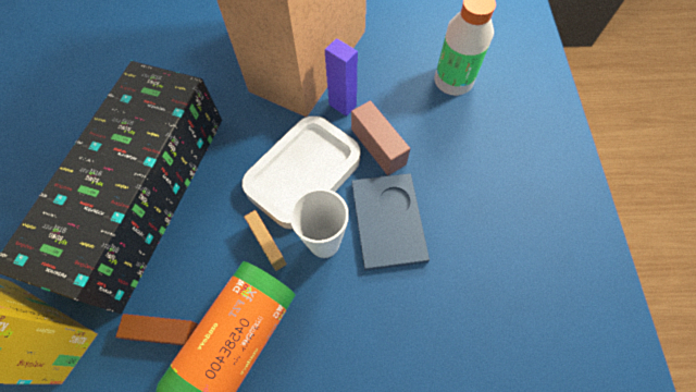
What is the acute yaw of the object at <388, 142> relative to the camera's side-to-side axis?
57 deg
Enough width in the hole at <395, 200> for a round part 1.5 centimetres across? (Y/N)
Y
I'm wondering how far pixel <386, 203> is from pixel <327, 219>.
6.6 centimetres
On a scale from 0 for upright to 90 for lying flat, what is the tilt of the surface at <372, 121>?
90 deg
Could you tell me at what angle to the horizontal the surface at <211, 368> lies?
18 deg
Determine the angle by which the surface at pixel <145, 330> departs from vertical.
90 deg
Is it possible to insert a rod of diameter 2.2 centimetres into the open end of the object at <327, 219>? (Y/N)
Y
